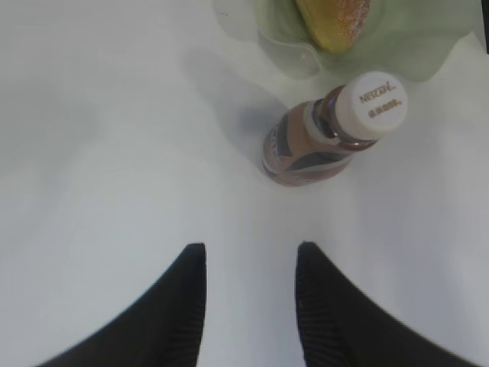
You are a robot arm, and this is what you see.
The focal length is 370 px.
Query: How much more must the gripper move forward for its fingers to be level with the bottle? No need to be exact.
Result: Along the gripper's pointing direction, the bottle lies ahead of the fingertips by 120 millimeters.
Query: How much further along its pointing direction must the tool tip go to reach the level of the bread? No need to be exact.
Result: The axial distance from the jaws to the bread is 236 millimeters.
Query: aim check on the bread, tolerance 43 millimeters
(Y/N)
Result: N
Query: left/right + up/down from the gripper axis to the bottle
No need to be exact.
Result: The sideways and vertical offset from the gripper's axis to the bottle is 40 millimeters right and 7 millimeters up.
